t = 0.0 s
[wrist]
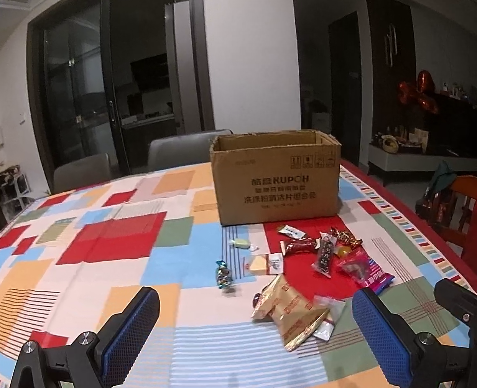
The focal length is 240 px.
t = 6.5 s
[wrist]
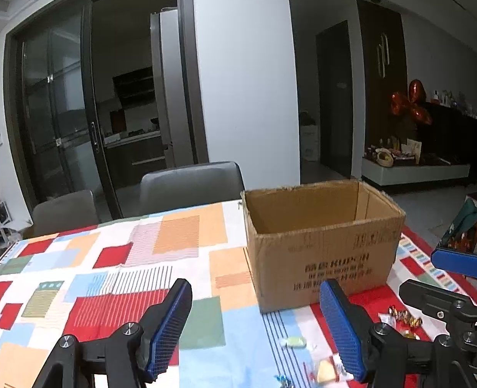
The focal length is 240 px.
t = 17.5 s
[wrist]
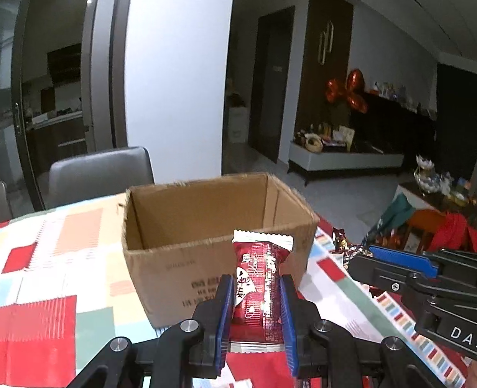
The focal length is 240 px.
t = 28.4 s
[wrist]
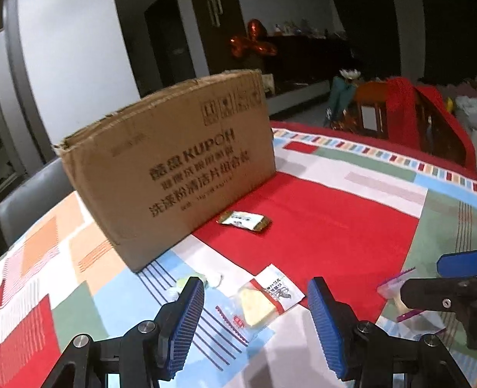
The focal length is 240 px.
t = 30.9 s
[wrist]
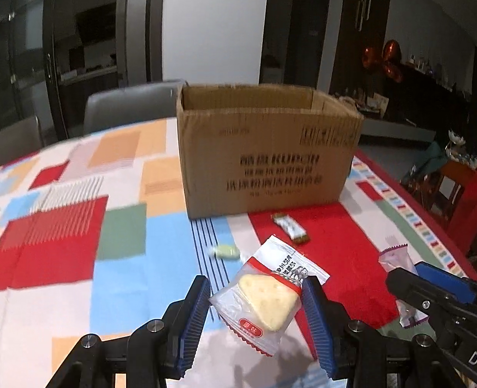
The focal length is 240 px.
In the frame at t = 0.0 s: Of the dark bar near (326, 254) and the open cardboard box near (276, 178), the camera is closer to the dark bar.
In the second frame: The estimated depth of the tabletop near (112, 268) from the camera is 48 centimetres.
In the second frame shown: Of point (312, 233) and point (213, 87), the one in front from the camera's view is point (312, 233).
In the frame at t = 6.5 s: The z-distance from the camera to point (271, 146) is 149 centimetres.
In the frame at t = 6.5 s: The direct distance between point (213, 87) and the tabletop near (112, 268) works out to 116 centimetres.
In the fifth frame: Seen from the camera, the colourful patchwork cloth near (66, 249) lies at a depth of 26 centimetres.
